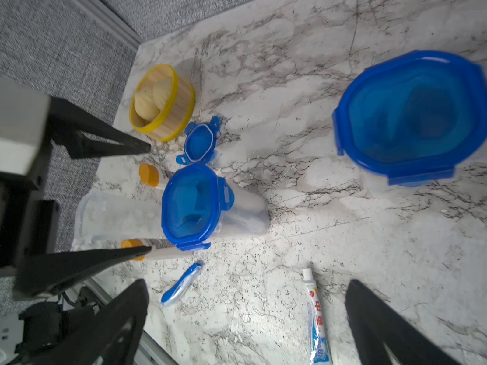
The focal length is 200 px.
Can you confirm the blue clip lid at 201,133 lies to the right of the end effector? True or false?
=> false
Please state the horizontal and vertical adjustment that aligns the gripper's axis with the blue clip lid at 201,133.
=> left 0.107 m, then down 0.035 m
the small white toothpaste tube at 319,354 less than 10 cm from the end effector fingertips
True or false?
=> false
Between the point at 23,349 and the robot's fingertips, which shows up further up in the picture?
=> the robot's fingertips
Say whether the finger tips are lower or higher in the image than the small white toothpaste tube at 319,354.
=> higher
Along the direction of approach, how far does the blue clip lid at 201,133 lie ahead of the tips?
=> 0.384 m
